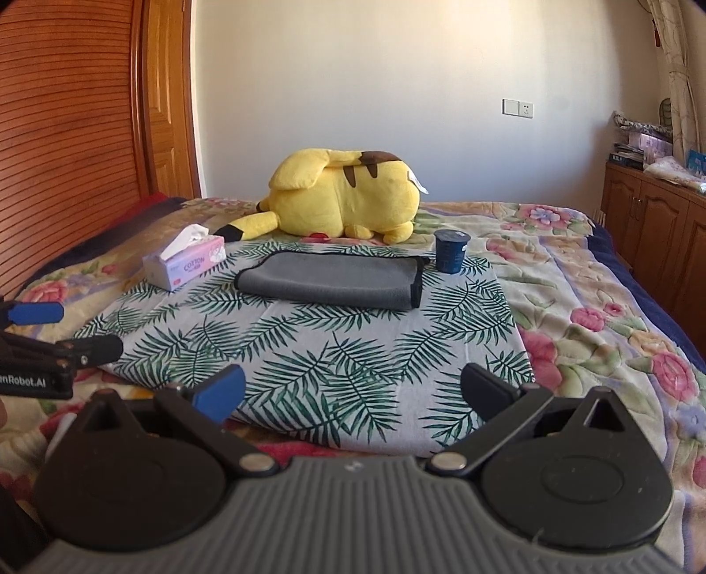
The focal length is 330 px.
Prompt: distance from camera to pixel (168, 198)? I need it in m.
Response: About 1.03 m

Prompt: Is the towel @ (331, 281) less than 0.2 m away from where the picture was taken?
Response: No

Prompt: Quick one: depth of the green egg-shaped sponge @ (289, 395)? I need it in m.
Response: I don't see a green egg-shaped sponge.

